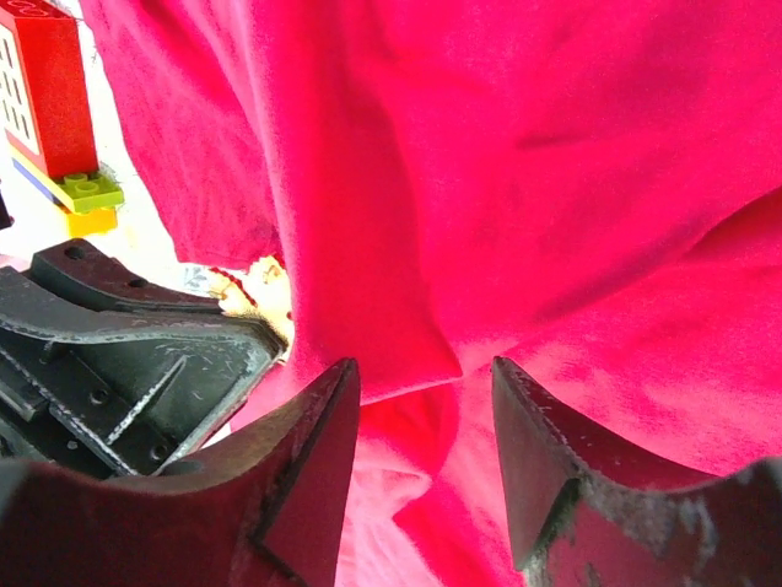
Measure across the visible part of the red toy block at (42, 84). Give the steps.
Actual size ≈ 5.2 cm
Edge pixels: (1, 91), (84, 78)
Size in the image = √((84 − 1)² + (91 − 78)²) = 84 px
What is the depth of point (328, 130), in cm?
15.6
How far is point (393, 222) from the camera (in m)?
0.171
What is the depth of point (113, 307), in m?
0.199
